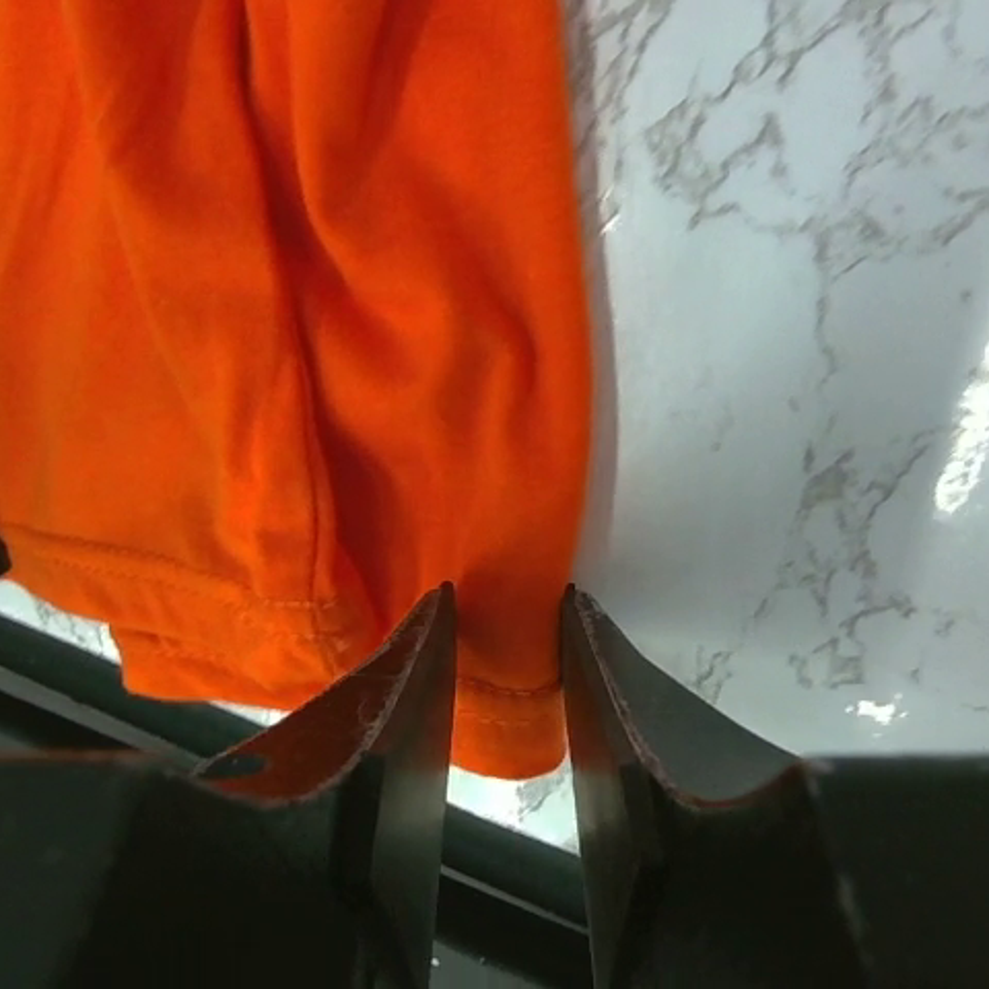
Prompt: The cloth @ x=242, y=266 right of the gripper? Write 1 for yes and 0 for no.
Response: 0

